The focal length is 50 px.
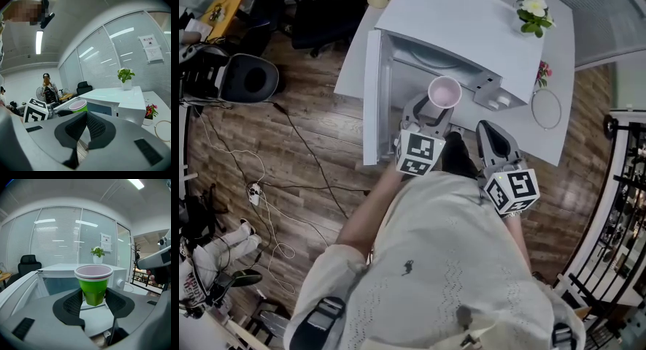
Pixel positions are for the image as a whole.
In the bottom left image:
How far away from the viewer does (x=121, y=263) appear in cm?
144.2

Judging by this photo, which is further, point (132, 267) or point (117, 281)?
point (132, 267)

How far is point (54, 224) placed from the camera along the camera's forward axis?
34.86 inches

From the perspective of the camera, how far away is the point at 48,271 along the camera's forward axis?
0.201 meters

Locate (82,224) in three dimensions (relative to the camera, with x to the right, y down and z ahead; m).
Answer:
(-0.097, -0.938, 1.015)

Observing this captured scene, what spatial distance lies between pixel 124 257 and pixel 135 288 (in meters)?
1.468

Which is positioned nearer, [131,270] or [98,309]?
[98,309]

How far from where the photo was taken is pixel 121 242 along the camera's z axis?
1.356 meters

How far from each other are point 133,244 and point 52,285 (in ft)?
8.830

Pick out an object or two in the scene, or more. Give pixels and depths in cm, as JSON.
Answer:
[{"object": "green plastic cup", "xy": [93, 285], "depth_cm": 7.0}]

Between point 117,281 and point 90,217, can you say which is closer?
point 117,281

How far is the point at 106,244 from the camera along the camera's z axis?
1200 millimetres

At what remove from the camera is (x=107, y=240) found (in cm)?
119.4

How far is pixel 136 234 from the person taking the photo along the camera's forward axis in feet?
4.260

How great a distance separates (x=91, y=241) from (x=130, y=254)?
1.711 m

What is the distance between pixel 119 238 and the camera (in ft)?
4.333

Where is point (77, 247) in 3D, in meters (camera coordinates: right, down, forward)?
(-0.181, -0.375, 1.060)

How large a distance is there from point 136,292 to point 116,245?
1384 mm
